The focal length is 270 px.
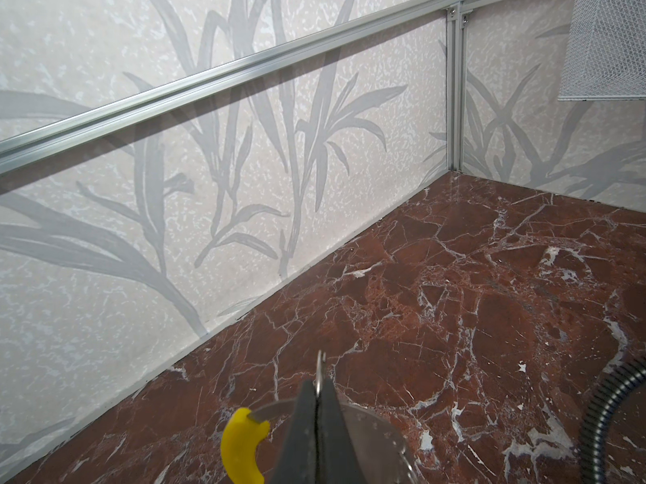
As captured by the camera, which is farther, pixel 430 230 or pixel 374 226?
pixel 374 226

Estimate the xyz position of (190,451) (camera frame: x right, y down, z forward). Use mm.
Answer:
(-189, 281, 386)

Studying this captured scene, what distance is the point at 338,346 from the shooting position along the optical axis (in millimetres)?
452

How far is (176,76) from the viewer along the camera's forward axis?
407mm

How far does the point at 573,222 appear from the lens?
1.726ft

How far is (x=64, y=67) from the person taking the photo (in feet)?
1.12

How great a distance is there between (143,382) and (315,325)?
0.34m

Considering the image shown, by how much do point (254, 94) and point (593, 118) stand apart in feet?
2.21

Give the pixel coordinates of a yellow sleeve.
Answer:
(242, 448)

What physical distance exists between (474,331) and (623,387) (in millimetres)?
154

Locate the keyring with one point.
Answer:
[369, 428]

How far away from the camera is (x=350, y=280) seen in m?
0.56

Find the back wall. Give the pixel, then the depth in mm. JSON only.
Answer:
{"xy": [183, 209], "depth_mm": 476}

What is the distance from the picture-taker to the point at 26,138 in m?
0.32

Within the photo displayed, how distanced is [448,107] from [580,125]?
28.8 cm

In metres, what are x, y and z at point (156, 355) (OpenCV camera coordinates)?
(-0.326, 0.207, 0.525)

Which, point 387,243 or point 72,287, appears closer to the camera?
point 72,287

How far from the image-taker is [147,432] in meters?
0.42

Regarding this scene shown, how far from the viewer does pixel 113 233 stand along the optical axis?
1.407 feet
